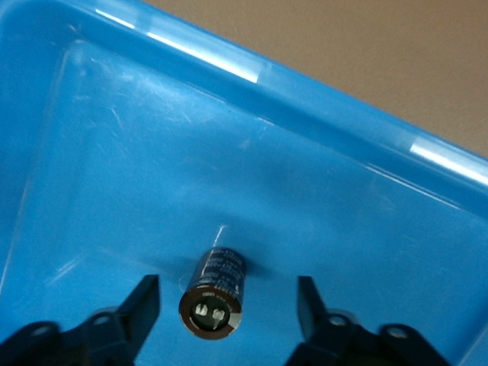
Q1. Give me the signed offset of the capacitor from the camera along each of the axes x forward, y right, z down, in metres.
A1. (0.138, -0.015, 0.053)

